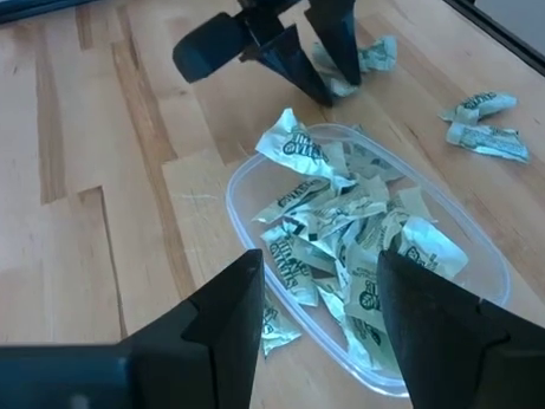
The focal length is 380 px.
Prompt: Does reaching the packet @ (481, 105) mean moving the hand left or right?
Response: right

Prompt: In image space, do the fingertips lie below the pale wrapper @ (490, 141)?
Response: yes

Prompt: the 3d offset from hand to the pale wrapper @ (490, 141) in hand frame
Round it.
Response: 13 cm right, 0 cm up and 17 cm forward

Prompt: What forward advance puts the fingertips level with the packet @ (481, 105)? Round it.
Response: around 20 cm

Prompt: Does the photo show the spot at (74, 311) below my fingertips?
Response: yes

